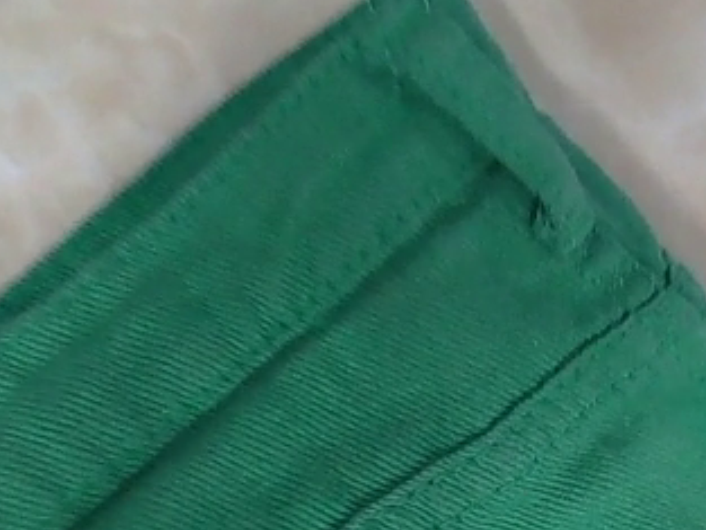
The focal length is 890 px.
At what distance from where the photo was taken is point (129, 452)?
16.9cm

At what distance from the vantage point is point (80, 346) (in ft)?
0.56

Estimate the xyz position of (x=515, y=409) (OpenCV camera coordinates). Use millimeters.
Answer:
(33, 30, 179)

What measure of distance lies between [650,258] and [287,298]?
0.258 ft

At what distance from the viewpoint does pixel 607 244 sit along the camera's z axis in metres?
0.19

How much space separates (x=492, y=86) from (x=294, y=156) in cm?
4.4

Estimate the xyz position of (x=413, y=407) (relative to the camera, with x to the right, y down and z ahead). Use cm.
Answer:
(1.2, 2.9, 17.7)

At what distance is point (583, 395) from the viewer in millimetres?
183

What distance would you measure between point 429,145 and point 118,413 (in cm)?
8.3

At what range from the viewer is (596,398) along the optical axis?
18.3cm

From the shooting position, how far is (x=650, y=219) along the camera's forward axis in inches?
8.08

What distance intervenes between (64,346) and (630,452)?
4.65 inches

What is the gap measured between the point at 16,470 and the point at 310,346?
60mm

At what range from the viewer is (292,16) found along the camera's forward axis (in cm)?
19.2

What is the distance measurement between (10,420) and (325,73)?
0.09m

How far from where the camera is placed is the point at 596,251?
7.42 inches

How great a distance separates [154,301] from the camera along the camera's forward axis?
0.575ft

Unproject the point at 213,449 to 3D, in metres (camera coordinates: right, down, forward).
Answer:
(-0.027, 0.036, 0.171)
